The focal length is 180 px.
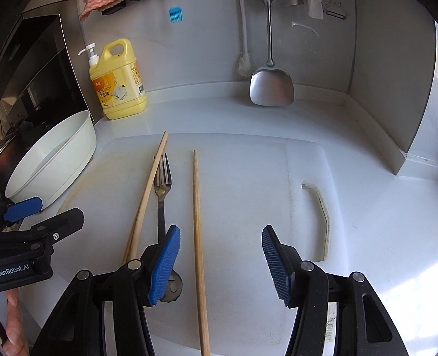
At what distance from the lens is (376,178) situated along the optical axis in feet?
0.66

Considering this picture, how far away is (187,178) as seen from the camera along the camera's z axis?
8.67 inches

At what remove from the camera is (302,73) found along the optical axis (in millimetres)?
367

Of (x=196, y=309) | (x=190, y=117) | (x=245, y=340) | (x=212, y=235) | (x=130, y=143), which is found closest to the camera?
(x=245, y=340)

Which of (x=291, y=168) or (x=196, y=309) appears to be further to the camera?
(x=291, y=168)

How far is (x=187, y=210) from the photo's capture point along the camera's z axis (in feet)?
0.61

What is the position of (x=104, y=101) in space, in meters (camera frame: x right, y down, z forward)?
(-0.317, -0.216, 0.402)

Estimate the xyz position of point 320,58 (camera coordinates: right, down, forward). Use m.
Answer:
(0.247, -0.299, 0.324)

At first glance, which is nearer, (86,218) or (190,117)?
(86,218)

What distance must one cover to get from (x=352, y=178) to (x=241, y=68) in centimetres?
34.0

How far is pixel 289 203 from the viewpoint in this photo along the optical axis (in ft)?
0.59

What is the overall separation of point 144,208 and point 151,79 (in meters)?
0.42

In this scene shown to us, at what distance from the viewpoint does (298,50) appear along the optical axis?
12.87 inches

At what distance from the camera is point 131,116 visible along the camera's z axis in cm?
43.7

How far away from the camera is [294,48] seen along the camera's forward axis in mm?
325

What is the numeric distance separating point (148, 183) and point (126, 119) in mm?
324

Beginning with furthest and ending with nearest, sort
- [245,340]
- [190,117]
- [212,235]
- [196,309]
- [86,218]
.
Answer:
[190,117], [86,218], [212,235], [196,309], [245,340]

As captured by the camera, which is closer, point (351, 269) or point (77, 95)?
point (351, 269)

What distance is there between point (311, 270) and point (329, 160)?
0.22 m

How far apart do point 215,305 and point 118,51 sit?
564 millimetres

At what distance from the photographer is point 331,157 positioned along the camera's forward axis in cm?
23.6

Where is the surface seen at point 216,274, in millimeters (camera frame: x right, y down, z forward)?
(-3, 80, 138)

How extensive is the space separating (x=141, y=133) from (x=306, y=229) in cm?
34.3
